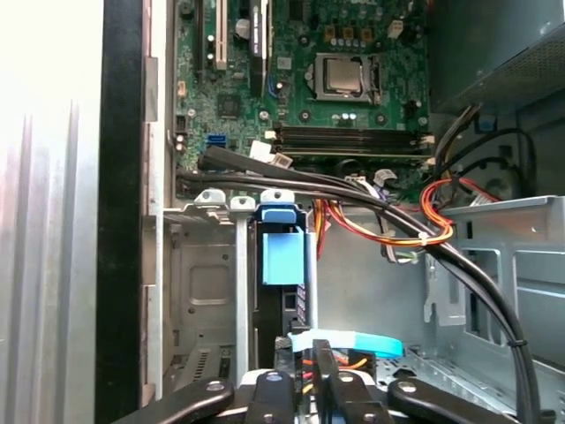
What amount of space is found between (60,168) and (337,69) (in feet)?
0.90

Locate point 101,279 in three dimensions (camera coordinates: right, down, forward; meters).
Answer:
(-0.078, 0.027, 0.149)

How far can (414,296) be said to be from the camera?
13.76 inches

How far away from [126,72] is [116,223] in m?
0.07

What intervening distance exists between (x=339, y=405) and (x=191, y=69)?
309 mm

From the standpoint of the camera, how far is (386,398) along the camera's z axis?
0.335ft

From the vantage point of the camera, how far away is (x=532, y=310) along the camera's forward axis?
27.8 cm

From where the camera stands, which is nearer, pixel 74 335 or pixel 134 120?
pixel 134 120

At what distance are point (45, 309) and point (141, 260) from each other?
22.3 cm

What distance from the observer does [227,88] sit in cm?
32.2

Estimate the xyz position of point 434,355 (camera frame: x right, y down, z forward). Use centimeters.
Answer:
(14.6, 13.4, 33.4)

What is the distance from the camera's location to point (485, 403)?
8.73 inches

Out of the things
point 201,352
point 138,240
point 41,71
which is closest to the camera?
point 138,240

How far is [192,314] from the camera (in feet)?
1.04

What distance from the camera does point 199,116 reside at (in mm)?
317

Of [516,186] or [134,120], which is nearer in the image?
[134,120]

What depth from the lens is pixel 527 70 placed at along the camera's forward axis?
0.27 m
